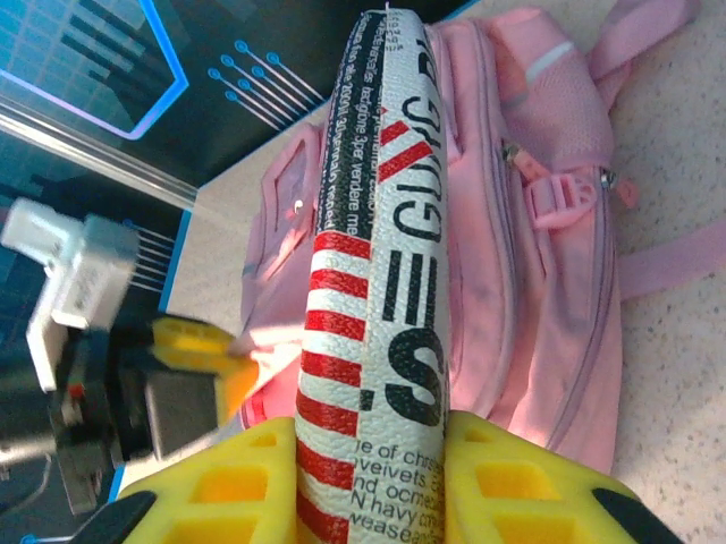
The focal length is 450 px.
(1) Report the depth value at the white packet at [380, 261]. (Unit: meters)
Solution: 0.079 m
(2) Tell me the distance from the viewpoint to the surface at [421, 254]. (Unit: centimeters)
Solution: 8.0 cm
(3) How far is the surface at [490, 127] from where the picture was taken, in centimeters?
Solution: 26.9 cm
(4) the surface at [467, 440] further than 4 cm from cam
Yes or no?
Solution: Yes
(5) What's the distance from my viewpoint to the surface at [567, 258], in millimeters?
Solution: 238 mm
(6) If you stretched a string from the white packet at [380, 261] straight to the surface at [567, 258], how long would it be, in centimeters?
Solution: 19.2 cm
